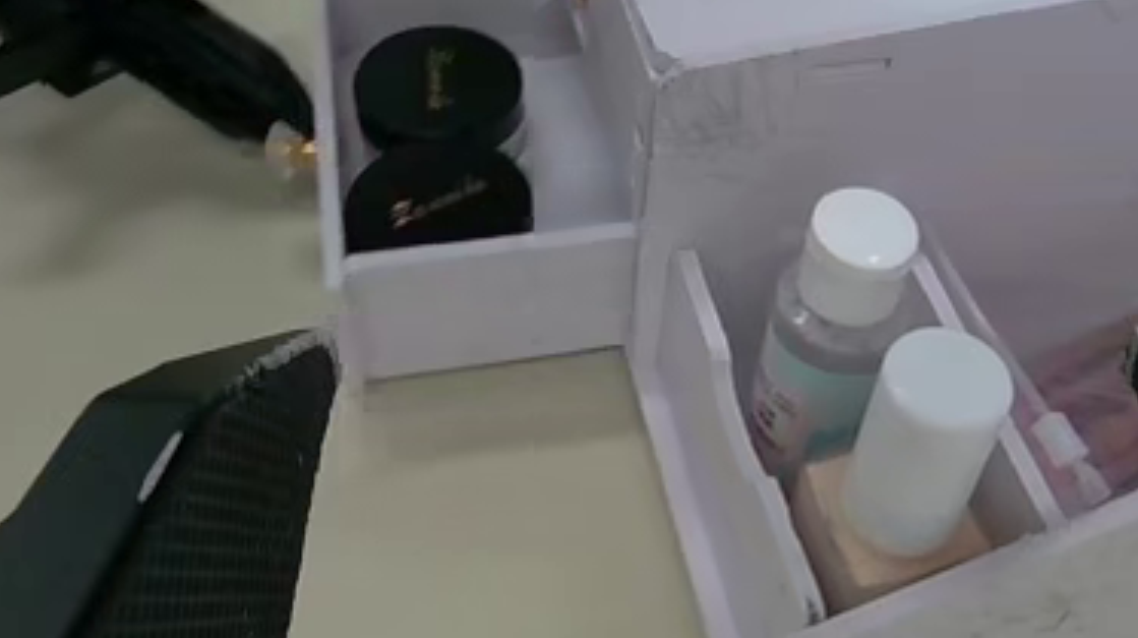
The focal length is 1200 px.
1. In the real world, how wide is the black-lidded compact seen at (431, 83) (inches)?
2.0 in
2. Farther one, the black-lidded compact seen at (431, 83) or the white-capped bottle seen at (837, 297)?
the black-lidded compact
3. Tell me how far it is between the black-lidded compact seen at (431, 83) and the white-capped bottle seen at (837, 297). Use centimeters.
16.9 cm
